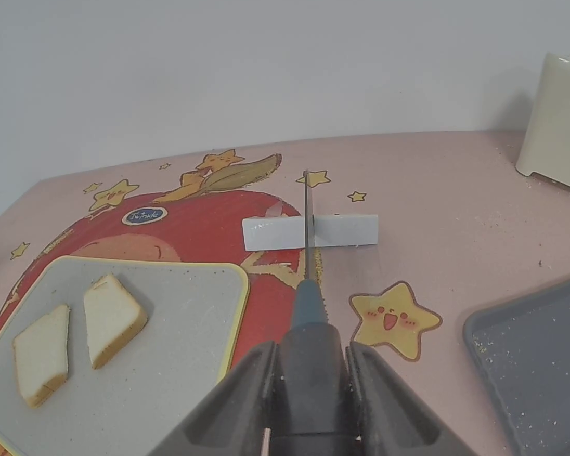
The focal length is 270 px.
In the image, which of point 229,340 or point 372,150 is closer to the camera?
point 229,340

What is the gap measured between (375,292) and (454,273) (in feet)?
0.22

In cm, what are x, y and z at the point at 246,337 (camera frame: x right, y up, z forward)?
(-2.6, -7.4, 17.7)

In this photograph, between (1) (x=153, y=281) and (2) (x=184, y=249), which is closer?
(1) (x=153, y=281)

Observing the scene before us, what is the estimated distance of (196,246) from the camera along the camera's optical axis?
26.0 cm

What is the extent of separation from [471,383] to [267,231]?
185mm

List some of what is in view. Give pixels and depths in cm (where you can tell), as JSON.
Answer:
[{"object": "small white block", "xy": [340, 232], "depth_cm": 22.1}, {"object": "knife", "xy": [310, 316], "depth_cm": 8.4}, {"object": "grey cutting board", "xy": [158, 350], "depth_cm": 17.5}, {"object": "dark grey tray", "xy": [566, 360]}, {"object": "pink table", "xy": [462, 205], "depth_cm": 24.4}]

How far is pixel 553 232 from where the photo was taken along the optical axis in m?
0.19

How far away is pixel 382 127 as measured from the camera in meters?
0.40

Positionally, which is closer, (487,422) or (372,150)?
(487,422)

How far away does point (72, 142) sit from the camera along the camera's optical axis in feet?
1.49

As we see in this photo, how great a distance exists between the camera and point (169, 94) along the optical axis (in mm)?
392

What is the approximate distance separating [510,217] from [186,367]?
31.3 centimetres

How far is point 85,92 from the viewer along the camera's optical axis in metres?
0.39

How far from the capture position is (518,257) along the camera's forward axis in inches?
7.10

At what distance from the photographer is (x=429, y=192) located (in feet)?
0.88

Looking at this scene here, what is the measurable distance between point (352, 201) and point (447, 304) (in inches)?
5.69

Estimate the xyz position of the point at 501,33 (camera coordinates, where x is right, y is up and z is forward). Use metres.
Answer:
(0.331, 0.301, 0.275)
